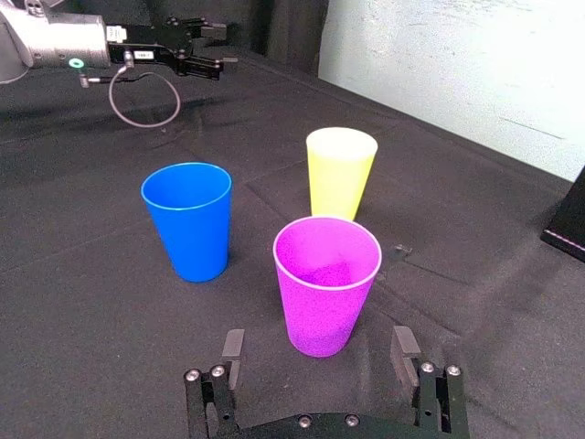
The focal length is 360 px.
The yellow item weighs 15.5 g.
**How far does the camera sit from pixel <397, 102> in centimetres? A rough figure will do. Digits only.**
92

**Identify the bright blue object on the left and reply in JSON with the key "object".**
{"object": "cup"}

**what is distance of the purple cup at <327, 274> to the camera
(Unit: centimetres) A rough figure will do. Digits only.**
26

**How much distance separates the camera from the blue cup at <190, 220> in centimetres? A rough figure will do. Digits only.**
25

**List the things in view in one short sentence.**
There are three cups in blue, yellow and magenta, a robot arm with a gripper, and the jaws of another gripper on a dark cloth.

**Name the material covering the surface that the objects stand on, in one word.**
Fabric

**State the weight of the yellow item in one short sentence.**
The yellow item weighs 15.5 g.

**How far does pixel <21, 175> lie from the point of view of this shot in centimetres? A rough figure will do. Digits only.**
41

